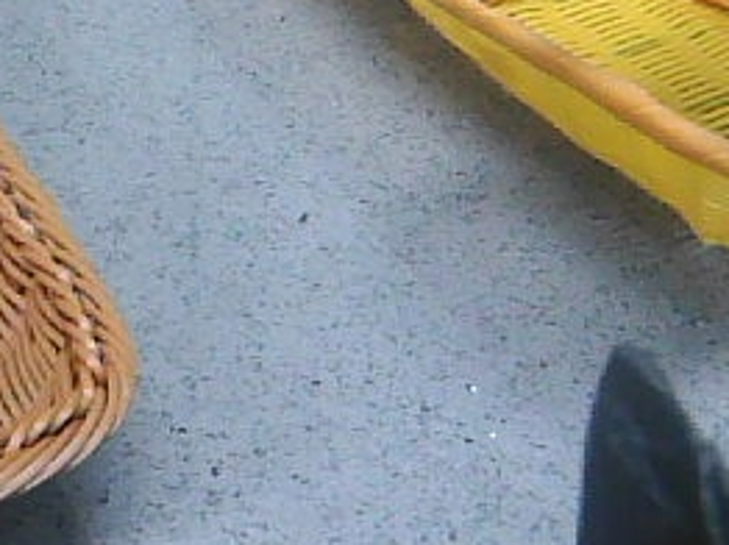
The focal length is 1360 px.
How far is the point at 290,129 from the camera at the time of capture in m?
0.514

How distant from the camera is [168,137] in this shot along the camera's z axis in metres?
0.502

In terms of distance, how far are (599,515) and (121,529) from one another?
0.921ft

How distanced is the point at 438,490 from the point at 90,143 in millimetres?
191

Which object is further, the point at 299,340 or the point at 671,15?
the point at 671,15

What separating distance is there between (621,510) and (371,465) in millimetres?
298

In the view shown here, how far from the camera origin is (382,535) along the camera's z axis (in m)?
0.382

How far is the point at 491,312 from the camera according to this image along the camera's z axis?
452mm

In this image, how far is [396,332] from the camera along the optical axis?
44.0 centimetres

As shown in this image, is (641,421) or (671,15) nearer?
(641,421)

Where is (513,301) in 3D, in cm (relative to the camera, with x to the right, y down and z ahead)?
(4.9, 0.9, 45.6)

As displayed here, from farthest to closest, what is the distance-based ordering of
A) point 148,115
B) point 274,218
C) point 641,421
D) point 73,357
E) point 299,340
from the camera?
point 148,115 > point 274,218 > point 299,340 > point 73,357 > point 641,421

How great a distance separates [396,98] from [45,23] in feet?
0.485

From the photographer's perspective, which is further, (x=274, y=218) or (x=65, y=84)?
(x=65, y=84)

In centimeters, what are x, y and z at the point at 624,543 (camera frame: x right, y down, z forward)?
(1.9, 2.0, 10.4)

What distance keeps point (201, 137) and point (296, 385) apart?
12.7cm

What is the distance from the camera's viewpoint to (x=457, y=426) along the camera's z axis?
0.414 meters

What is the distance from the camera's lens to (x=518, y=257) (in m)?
0.472

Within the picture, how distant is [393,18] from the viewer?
578 millimetres

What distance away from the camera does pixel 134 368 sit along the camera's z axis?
32.9cm

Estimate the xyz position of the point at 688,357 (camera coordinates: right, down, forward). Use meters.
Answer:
(0.103, 0.027, 0.447)

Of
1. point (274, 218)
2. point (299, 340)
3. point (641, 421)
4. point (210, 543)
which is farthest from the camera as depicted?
point (274, 218)

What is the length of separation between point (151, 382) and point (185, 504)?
0.153 feet
